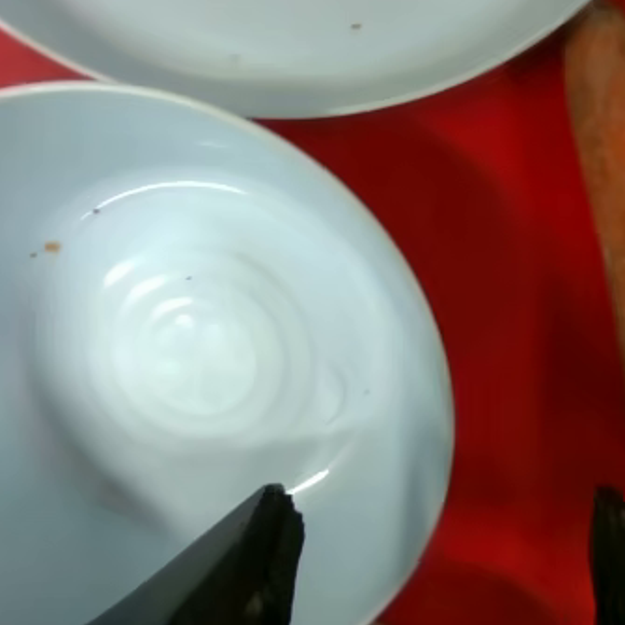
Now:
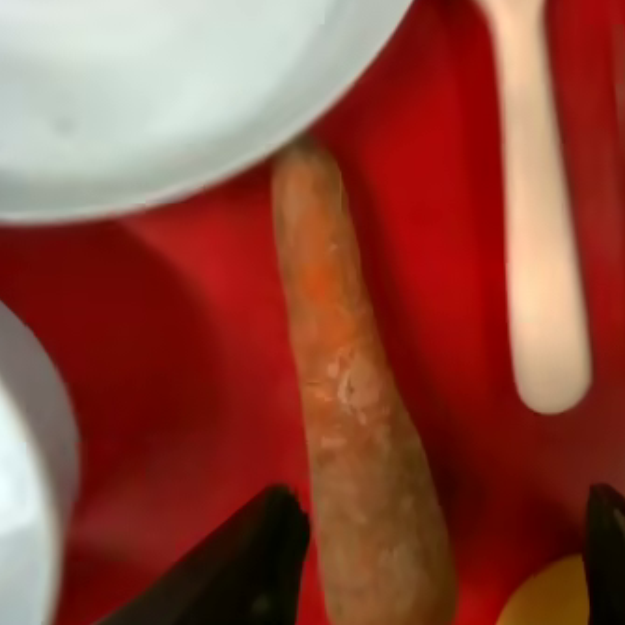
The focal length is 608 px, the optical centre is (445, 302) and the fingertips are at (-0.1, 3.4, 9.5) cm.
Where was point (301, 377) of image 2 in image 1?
[611, 254]
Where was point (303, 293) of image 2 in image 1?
[615, 160]
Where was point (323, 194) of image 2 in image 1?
out of view
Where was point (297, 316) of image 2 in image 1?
[610, 184]
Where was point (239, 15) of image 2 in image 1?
out of view
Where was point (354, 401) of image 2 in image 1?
out of view
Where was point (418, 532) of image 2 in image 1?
out of view
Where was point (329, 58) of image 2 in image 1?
out of view
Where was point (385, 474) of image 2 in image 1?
out of view
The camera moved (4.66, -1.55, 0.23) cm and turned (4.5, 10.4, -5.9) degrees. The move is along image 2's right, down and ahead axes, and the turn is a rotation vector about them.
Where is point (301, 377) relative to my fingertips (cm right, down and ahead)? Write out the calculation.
Same point in image 1: (611, 254)
Lens distortion: small
With the camera's turn undone = (611, 254) rotated by (-4.5, -10.4, 5.9) degrees = (498, 314)
Shift in x = 498 - 301 = 197 px
Pixels from centre = 498 - 445 = 53 px
Depth = (focal length × move right - pixels from centre × move ahead) / shift = (608 × 4.66 - 53 × 0.23) / 197 = (2833.28 - 12.19) / 197 = 2821.09 / 197 = 14.3 cm
Right of the camera = (x - centre x) × depth / focal length = (301 - 445) × 14.3 / 608 = -3.4 cm
Down from the camera = (y - centre y) × depth / focal length = (377 - 302) × 14.3 / 608 = 1.8 cm
From the fingertips = (right, down, depth) - fingertips = (-3.4, 1.8, 14.3) - (-0.1, 3.4, 9.5) = (-3.3, -1.6, 4.8) cm
Between the fingers? no
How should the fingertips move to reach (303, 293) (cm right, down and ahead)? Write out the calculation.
Same point in image 1: (615, 160)
Lens distortion: small
With the camera's turn undone = (615, 160) rotated by (-4.5, -10.4, 5.9) degrees = (510, 225)
Shift in x = 510 - 303 = 207 px
Pixels from centre = 510 - 445 = 65 px
Depth = (focal length × move right - pixels from centre × move ahead) / shift = (608 × 4.66 - 65 × 0.23) / 207 = (2833.28 - 14.95) / 207 = 2818.33 / 207 = 13.6 cm
Right of the camera = (x - centre x) × depth / focal length = (303 - 445) × 13.6 / 608 = -3.2 cm
Down from the camera = (y - centre y) × depth / focal length = (293 - 302) × 13.6 / 608 = -0.2 cm
From the fingertips = (right, down, depth) - fingertips = (-3.2, -0.2, 13.6) - (-0.1, 3.4, 9.5) = (-3.1, -3.6, 4.1) cm
Between the fingers? no
